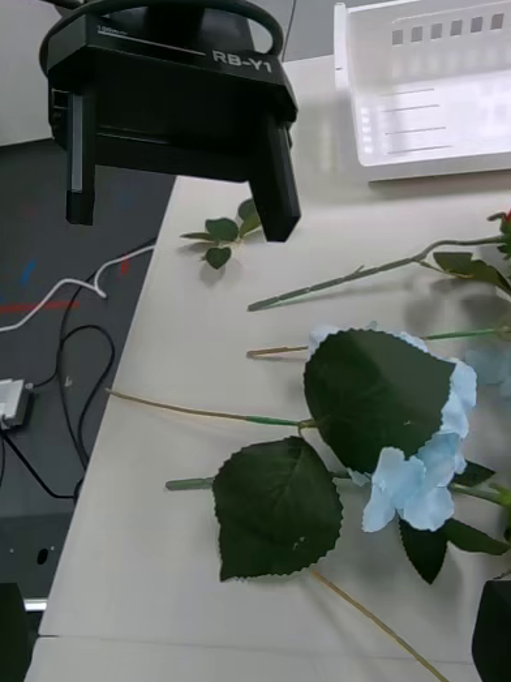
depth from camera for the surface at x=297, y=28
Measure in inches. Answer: 86.5
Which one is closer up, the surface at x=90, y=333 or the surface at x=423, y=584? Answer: surface at x=423, y=584
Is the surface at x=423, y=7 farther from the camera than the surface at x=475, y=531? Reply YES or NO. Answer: YES
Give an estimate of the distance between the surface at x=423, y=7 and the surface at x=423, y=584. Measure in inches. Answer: 27.5
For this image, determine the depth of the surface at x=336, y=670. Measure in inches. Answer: 11.8
